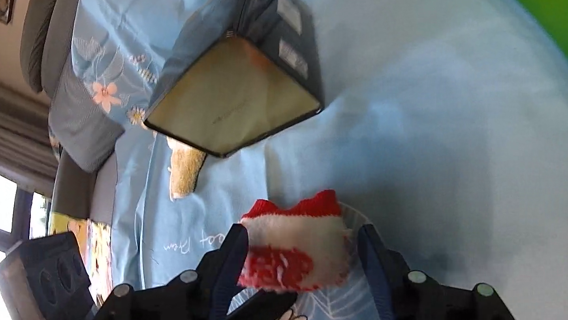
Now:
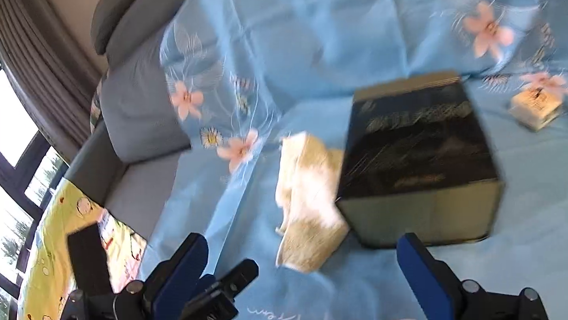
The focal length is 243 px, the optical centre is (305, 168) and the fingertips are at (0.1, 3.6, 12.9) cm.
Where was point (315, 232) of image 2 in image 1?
[180, 158]
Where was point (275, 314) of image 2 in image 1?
[177, 244]
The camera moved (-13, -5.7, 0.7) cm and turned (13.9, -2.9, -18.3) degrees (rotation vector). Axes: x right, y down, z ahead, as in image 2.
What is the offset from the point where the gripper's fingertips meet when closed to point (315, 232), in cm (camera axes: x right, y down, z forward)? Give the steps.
Match in image 1: (180, 158)
Lens distortion: too large to triangulate
Depth ≈ 23.6 cm
Right of the camera ≈ 1.0 cm
Down from the camera ≈ 6.4 cm
From the fingertips = (right, down, depth) − fingertips = (1.0, 6.4, 23.6) − (0.1, 3.6, 12.9) = (0.9, 2.8, 10.7) cm
Would the fingertips close on that exact spot? no
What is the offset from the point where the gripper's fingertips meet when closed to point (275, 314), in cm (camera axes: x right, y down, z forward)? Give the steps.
Match in image 1: (177, 244)
Lens distortion: too large to triangulate
Depth ≈ 21.4 cm
Right of the camera ≈ -3.0 cm
Down from the camera ≈ 14.9 cm
From the fingertips = (right, down, depth) − fingertips = (-3.0, 14.9, 21.4) − (0.1, 3.6, 12.9) = (-3.1, 11.3, 8.5) cm
Would the fingertips close on that exact spot? no
